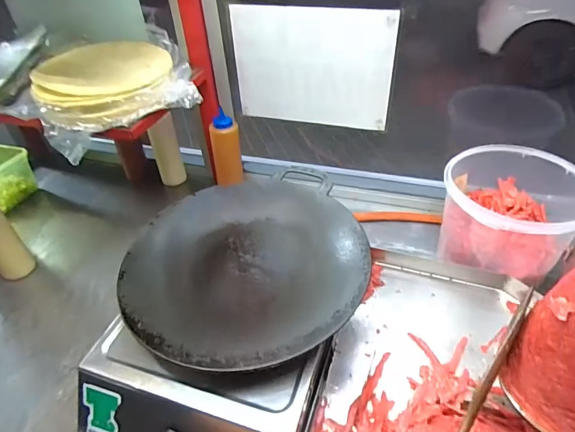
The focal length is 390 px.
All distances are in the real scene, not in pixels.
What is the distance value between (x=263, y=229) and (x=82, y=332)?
1.097ft

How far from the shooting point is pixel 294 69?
0.729 meters

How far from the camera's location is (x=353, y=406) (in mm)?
485

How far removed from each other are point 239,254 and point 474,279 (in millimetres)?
378

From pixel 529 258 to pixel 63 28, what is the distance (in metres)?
0.915

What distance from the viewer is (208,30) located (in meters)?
0.726

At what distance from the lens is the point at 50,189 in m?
0.929

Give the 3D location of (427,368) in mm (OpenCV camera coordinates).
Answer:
(189, 205, 530)

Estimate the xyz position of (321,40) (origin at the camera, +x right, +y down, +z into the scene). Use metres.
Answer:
(0.059, -0.305, 0.687)

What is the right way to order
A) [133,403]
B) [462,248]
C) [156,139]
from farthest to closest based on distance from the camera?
[156,139] → [462,248] → [133,403]

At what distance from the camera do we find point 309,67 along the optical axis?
0.720m

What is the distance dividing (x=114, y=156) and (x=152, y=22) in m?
0.410

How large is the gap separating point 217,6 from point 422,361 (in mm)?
664

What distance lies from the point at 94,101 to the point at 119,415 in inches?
16.22

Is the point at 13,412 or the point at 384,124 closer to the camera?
the point at 13,412

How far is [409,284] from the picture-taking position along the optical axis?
0.645 metres

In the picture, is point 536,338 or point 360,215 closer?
point 536,338

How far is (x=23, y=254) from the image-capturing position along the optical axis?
76.4cm

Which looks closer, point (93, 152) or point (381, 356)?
point (381, 356)

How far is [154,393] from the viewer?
0.446 meters

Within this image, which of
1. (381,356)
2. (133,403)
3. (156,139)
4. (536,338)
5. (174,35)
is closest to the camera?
(536,338)

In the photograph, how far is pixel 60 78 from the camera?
1.872ft

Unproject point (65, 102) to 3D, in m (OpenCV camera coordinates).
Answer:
(-0.303, -0.155, 0.538)
